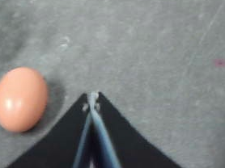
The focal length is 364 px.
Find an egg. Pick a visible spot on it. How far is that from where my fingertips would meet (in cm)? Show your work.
Where the fingertips would meet: at (91, 102), depth ≈ 13.4 cm
Egg: at (19, 99), depth ≈ 28.5 cm
Forward = object depth - fingertip depth = 28.5 - 13.4 = 15.1 cm
Right of the fingertips ≈ -5.6 cm
Down from the fingertips ≈ 2.7 cm
Distance = √(forward² + right² + down²) = √(15.1² + (-5.6)² + 2.7²) = 16.3 cm
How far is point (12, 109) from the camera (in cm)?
28.2
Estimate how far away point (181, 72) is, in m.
0.298
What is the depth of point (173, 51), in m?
0.320
